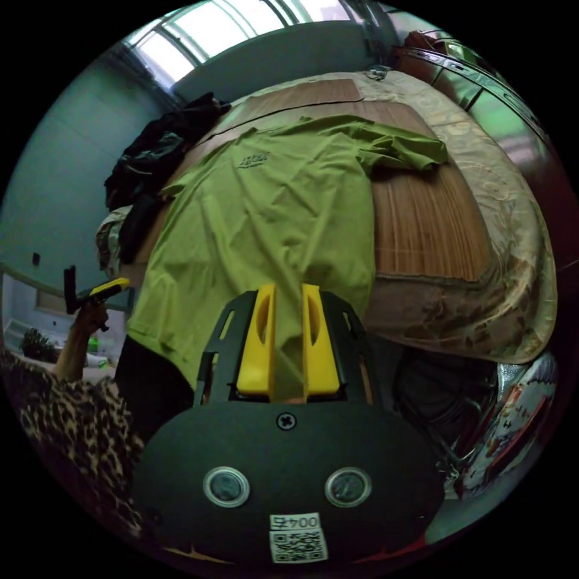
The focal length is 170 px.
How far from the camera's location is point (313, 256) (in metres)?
0.24

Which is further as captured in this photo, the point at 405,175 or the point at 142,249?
the point at 142,249

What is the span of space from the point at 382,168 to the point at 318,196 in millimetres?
140

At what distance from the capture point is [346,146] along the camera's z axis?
0.783ft

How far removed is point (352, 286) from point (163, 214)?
65.9 cm

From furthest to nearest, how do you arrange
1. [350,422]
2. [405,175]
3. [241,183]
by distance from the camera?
[241,183] > [405,175] > [350,422]

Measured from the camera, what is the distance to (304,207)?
0.26m

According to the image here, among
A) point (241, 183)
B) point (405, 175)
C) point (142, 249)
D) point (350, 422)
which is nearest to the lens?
point (350, 422)

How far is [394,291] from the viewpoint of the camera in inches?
8.83

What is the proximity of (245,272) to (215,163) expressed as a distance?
0.41m

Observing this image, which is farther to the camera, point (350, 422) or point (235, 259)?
point (235, 259)

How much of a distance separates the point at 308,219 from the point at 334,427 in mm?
270

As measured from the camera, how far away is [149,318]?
0.35 meters

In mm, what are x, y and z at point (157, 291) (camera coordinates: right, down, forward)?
(-373, -11, 382)

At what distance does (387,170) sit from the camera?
0.23 meters

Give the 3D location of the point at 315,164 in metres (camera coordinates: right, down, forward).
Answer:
(0.045, -0.248, 0.263)

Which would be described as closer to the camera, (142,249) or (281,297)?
(281,297)

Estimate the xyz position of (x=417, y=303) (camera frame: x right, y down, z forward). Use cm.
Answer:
(19.3, 1.2, 21.6)

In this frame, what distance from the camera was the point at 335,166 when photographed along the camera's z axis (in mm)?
245

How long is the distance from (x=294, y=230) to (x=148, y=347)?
437 millimetres

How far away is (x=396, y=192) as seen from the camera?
217 mm

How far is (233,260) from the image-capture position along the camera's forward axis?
0.29m

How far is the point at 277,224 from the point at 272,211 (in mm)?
29
